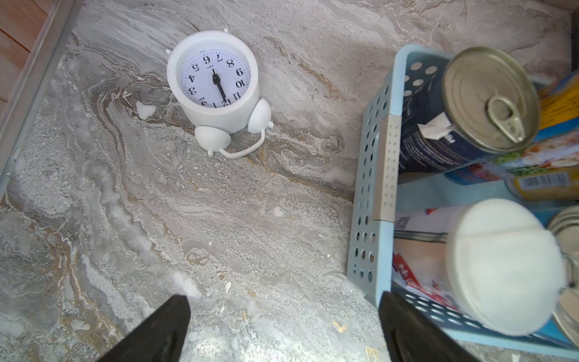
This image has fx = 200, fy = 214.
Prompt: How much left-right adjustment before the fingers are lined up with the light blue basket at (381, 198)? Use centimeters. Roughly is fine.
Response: 7 cm right

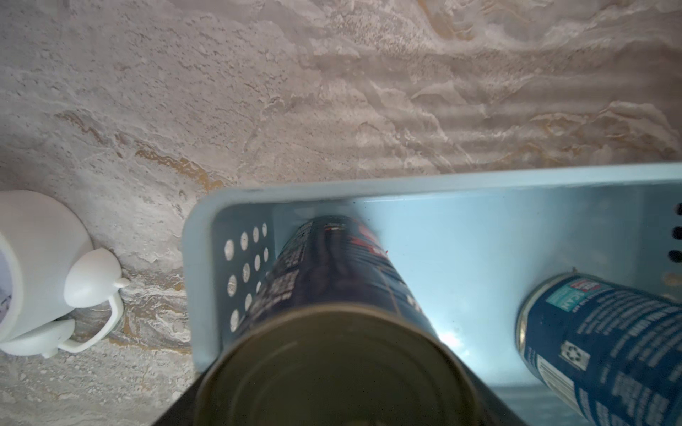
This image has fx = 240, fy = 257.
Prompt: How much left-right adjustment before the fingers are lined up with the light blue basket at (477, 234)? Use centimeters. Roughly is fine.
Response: 10 cm right

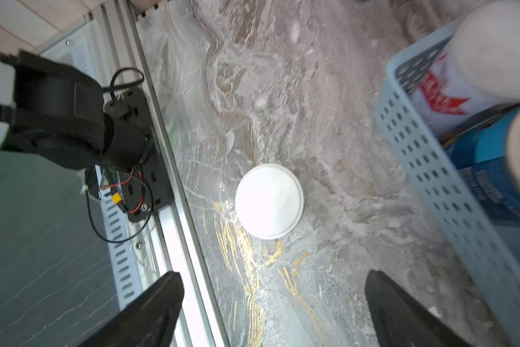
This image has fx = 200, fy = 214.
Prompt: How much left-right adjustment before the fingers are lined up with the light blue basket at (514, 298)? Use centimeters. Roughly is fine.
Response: 18 cm right

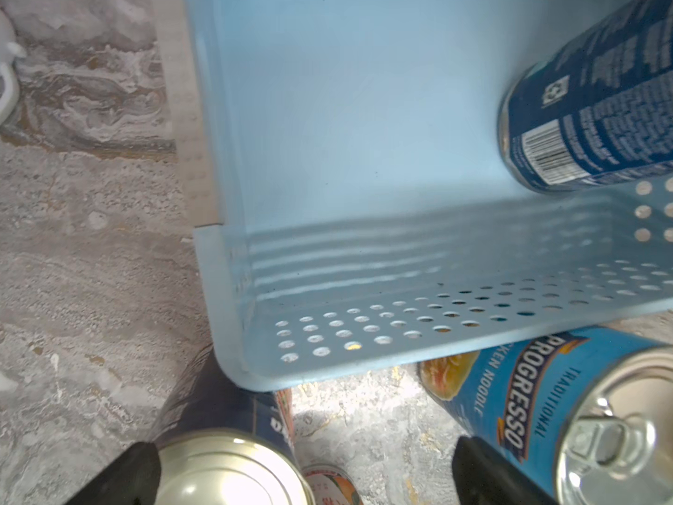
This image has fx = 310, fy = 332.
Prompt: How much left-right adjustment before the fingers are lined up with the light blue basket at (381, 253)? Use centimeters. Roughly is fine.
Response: 5 cm right

